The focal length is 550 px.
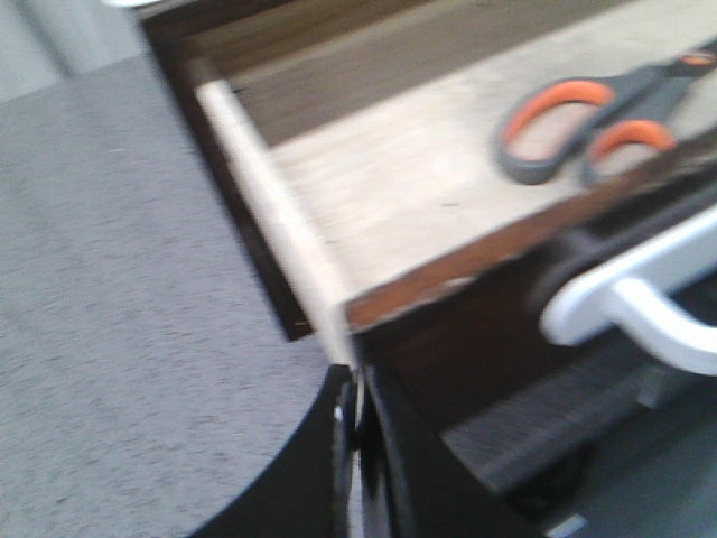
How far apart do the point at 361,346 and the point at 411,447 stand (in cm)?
4.8

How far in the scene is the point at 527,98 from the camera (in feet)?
0.957

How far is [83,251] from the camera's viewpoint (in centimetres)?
44.3

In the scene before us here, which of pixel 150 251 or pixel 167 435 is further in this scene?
pixel 150 251

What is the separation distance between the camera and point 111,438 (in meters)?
0.323

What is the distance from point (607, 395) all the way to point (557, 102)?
159 millimetres

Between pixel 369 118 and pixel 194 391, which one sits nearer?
pixel 369 118

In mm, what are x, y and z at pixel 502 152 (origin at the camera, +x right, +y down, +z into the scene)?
(69, -45, 265)

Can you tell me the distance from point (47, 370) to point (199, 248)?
0.129 m

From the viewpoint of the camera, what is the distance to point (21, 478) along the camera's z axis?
315 millimetres

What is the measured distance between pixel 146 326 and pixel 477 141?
0.251 m

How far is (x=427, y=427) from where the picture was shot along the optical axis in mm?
88

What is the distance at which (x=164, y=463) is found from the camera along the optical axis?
0.308 metres

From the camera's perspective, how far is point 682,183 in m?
0.144

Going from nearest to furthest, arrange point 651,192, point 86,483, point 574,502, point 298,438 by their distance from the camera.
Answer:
1. point 298,438
2. point 651,192
3. point 574,502
4. point 86,483

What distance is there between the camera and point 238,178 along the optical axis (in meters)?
0.259

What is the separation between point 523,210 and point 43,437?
303 millimetres

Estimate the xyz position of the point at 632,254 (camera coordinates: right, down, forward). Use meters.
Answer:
(0.074, 0.002, 0.150)

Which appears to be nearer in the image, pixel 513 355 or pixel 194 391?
pixel 513 355

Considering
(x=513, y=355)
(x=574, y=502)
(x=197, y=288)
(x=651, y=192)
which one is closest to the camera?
(x=651, y=192)

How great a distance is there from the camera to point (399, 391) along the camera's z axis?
3.92 inches

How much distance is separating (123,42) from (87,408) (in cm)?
48.3

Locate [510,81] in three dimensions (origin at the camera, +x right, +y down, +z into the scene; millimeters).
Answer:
(85, -93, 313)
